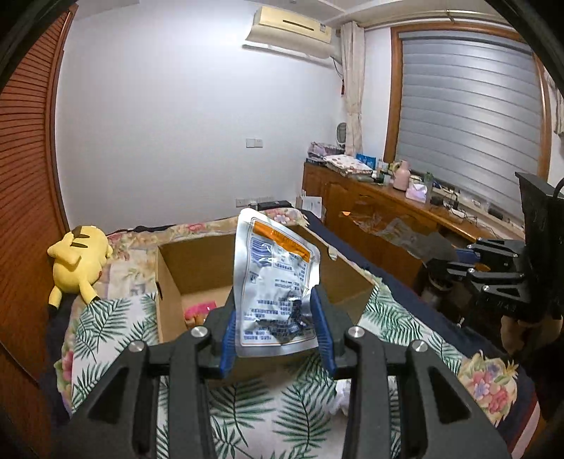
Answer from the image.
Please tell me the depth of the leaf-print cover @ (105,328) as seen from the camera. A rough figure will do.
about 0.3 meters
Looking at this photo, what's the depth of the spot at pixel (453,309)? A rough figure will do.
about 1.3 meters
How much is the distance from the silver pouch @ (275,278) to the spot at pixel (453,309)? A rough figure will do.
about 1.9 meters
